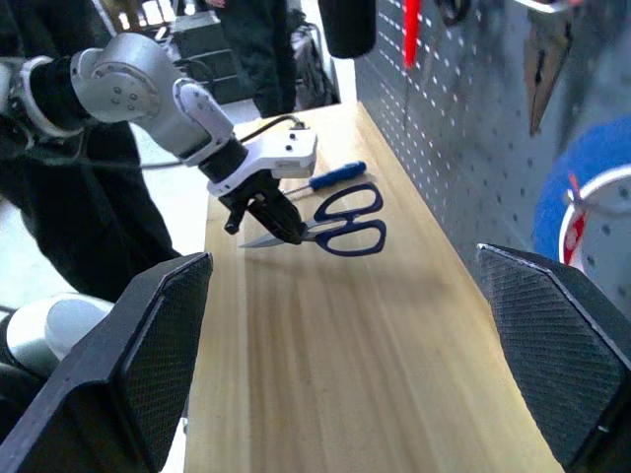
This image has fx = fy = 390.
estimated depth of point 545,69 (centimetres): 19
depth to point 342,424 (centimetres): 31
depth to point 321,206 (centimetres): 51
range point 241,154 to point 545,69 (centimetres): 26
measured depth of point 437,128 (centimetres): 40
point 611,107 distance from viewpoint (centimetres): 18
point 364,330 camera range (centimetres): 37
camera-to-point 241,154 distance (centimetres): 37
